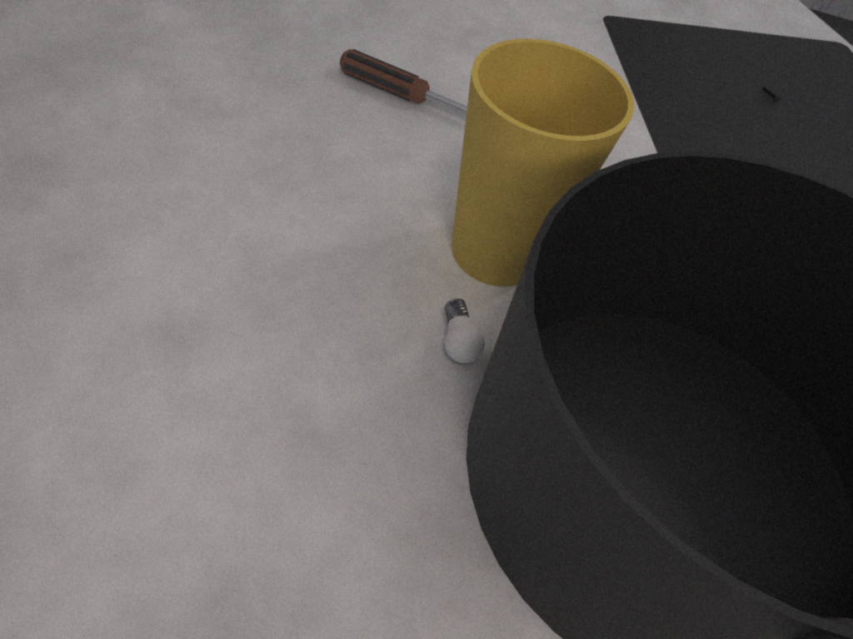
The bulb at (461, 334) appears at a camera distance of 0.334 m.
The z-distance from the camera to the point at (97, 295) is 0.338 m.
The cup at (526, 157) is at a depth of 0.298 m.
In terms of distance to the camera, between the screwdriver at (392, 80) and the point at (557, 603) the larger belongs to the screwdriver at (392, 80).
